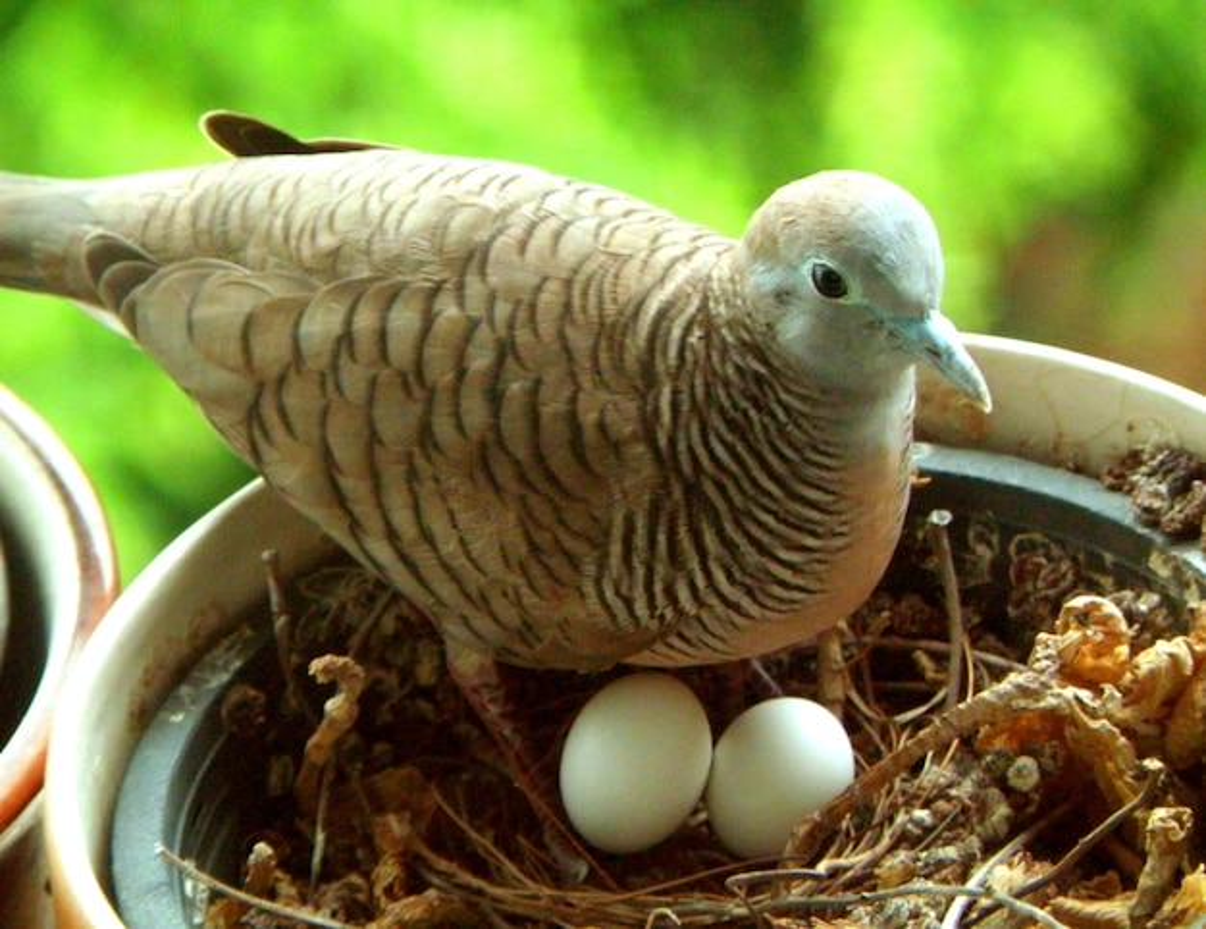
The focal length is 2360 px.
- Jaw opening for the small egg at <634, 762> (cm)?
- Around 1.7 centimeters.
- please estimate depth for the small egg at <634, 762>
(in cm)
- Around 27.4 centimeters.
